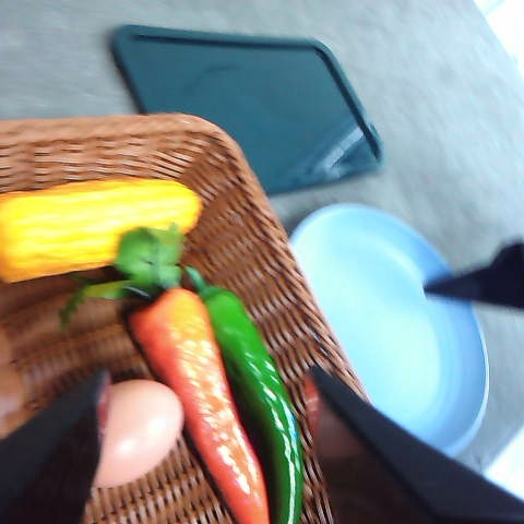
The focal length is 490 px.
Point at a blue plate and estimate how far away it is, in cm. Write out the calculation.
Pixel: (413, 344)
Edge pixels: (340, 205), (470, 442)
Size in the image = √((470 - 340)² + (442 - 205)²) = 270 px
Physical size ≈ 22.2 cm
Distance from the camera = focal length × physical size / size in the image = 490 × 22.2 / 270 = 40.3 cm
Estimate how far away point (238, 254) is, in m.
0.319
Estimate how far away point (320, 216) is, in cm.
42.3
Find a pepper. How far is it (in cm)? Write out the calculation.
Pixel: (173, 330)
Edge pixels: (157, 300), (267, 500)
Size in the image = √((267 - 157)² + (500 - 300)²) = 228 px
Physical size ≈ 12.2 cm
Distance from the camera = focal length × physical size / size in the image = 490 × 12.2 / 228 = 26.2 cm
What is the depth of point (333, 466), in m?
0.105
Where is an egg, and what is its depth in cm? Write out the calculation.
Pixel: (143, 423)
Edge pixels: (133, 479), (150, 381)
Size in the image = √((150 - 133)² + (479 - 381)²) = 99 px
Physical size ≈ 4.5 cm
Distance from the camera = focal length × physical size / size in the image = 490 × 4.5 / 99 = 22.3 cm
